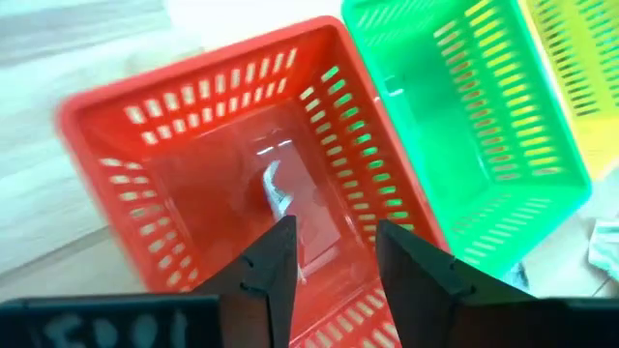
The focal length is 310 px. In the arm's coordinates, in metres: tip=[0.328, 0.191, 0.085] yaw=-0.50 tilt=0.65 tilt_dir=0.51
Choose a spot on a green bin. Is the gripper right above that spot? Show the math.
Green bin: pixel (467, 90)
Where the gripper would land: (283, 233)
Error right in the picture ≈ 0.125 m
Error up in the picture ≈ 0.097 m
Picture right, in the arm's axes = (cos(yaw), sin(yaw)) = (cos(-0.50), sin(-0.50)) = (0.878, -0.479)
Picture up, in the arm's axes = (-sin(yaw), cos(yaw)) = (0.479, 0.878)
Move = error right × picture right + error up × picture up = 0.125 × (0.878, -0.479) + 0.097 × (0.479, 0.878) = (0.156, 0.025) m
New position = tip + move = (0.328, 0.191) + (0.156, 0.025) = (0.484, 0.216) m
Distance to move = √(0.156² + 0.025²) = 0.158 m
Lined up (within 0.02 m)? 0.158 ≥ 0.02, so no
